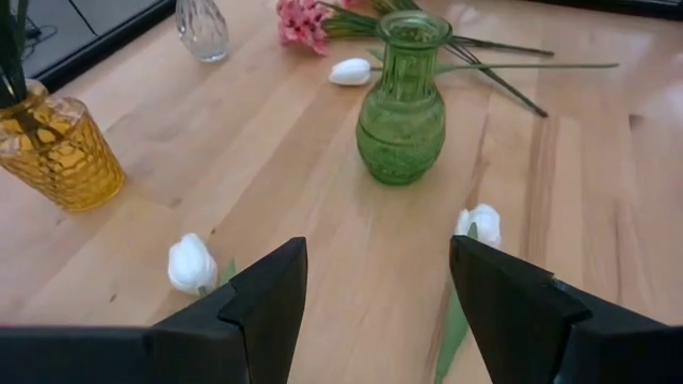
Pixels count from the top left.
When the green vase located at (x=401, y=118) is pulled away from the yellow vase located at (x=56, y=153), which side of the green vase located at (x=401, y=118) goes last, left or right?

left

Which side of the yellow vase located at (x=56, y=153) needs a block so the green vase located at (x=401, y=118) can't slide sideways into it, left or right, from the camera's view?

right

